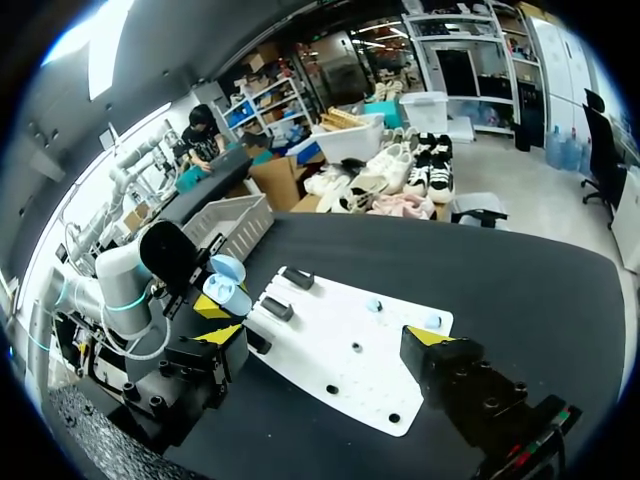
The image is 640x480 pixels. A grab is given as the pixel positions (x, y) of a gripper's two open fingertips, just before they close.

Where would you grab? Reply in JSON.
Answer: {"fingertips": [[361, 316], [390, 304]]}

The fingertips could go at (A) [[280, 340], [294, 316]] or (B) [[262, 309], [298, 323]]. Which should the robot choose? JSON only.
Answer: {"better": "B", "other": "finger_hits_object"}

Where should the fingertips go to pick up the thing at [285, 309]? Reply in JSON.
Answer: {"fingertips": [[274, 323], [288, 301]]}

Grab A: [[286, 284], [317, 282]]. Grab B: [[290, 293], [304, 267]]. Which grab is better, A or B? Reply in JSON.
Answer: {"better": "B", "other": "too_narrow"}

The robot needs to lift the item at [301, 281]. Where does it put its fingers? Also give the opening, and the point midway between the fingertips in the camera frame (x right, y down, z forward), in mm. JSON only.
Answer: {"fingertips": [[294, 292], [308, 272]], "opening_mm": 42, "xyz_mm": [-37, 50, 337]}

